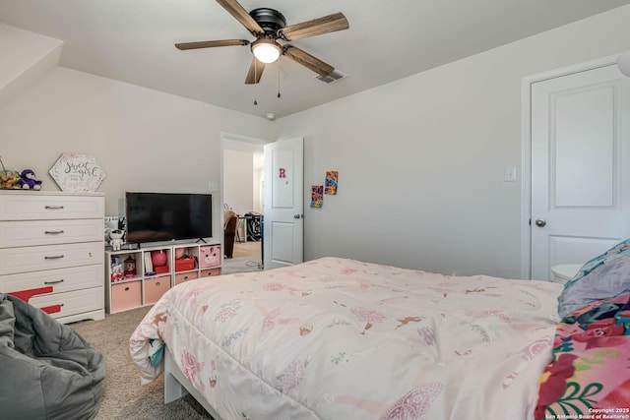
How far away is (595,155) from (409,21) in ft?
5.50

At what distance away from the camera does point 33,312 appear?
1647mm

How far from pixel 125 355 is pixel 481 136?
11.0 feet

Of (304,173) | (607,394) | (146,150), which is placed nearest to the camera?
(607,394)

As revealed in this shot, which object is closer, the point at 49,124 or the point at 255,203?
the point at 49,124

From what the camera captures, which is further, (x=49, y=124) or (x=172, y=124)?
(x=172, y=124)

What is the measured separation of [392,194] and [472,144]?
93 centimetres

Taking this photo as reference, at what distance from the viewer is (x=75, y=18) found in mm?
2160

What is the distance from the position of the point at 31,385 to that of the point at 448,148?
3250 mm

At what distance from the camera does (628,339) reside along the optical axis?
0.53 meters

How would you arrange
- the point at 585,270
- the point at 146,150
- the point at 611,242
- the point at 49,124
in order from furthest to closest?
the point at 146,150 > the point at 49,124 > the point at 611,242 > the point at 585,270

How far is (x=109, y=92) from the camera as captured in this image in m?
3.19

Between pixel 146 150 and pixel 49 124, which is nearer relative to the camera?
pixel 49 124

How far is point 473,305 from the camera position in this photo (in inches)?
47.1

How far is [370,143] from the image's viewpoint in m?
3.47

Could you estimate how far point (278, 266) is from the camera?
4.44 meters

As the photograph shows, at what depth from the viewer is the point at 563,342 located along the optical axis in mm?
629

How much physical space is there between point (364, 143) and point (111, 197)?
2898 millimetres

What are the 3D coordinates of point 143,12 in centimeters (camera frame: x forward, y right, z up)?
(207, -120, 139)

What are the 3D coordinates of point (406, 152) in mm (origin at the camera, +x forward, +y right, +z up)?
(3162, 973, 610)

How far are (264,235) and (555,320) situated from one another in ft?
13.2

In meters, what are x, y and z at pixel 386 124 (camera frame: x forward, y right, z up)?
(3.32, 0.80, 0.96)

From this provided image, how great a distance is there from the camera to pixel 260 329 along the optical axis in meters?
1.02
